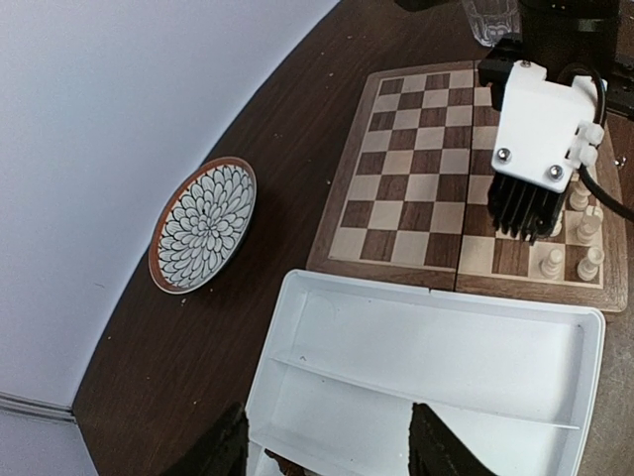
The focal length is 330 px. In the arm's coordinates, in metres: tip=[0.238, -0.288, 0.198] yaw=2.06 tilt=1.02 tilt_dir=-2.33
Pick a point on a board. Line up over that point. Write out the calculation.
Board: at (406, 218)
Where the gripper would land: (433, 415)
Error right in the picture ≈ 0.000 m
Error up in the picture ≈ 0.168 m
Picture right, in the arm's axes = (cos(yaw), sin(yaw)) = (cos(2.06), sin(2.06)) = (-0.470, 0.883)
Picture up, in the arm's axes = (-sin(yaw), cos(yaw)) = (-0.883, -0.470)
Move = error right × picture right + error up × picture up = 0.000 × (-0.470, 0.883) + 0.168 × (-0.883, -0.470) = (-0.148, -0.079) m
Goal = tip + move = (0.238, -0.288) + (-0.148, -0.079) = (0.090, -0.367) m
Distance to move = √((-0.148)² + (-0.079)²) = 0.168 m
Already lined up (within 0.02 m)? 0.168 ≥ 0.02, so no
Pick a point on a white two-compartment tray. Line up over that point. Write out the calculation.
White two-compartment tray: at (358, 349)
Where the gripper would land: (433, 415)
Error right in the picture ≈ -0.062 m
Error up in the picture ≈ 0.062 m
Picture right, in the arm's axes = (cos(yaw), sin(yaw)) = (cos(2.06), sin(2.06)) = (-0.470, 0.883)
Picture up, in the arm's axes = (-sin(yaw), cos(yaw)) = (-0.883, -0.470)
Move = error right × picture right + error up × picture up = -0.062 × (-0.470, 0.883) + 0.062 × (-0.883, -0.470) = (-0.026, -0.084) m
Goal = tip + move = (0.238, -0.288) + (-0.026, -0.084) = (0.212, -0.372) m
Distance to move = √((-0.026)² + (-0.084)²) = 0.088 m
Already lined up (within 0.02 m)? 0.088 ≥ 0.02, so no
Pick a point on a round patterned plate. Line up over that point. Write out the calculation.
Round patterned plate: at (205, 217)
Where the gripper would land: (433, 415)
Error right in the picture ≈ -0.284 m
Error up in the picture ≈ 0.266 m
Picture right, in the arm's axes = (cos(yaw), sin(yaw)) = (cos(2.06), sin(2.06)) = (-0.470, 0.883)
Picture up, in the arm's axes = (-sin(yaw), cos(yaw)) = (-0.883, -0.470)
Move = error right × picture right + error up × picture up = -0.284 × (-0.470, 0.883) + 0.266 × (-0.883, -0.470) = (-0.101, -0.376) m
Goal = tip + move = (0.238, -0.288) + (-0.101, -0.376) = (0.137, -0.664) m
Distance to move = √((-0.101)² + (-0.376)²) = 0.389 m
Already lined up (within 0.02 m)? 0.389 ≥ 0.02, so no
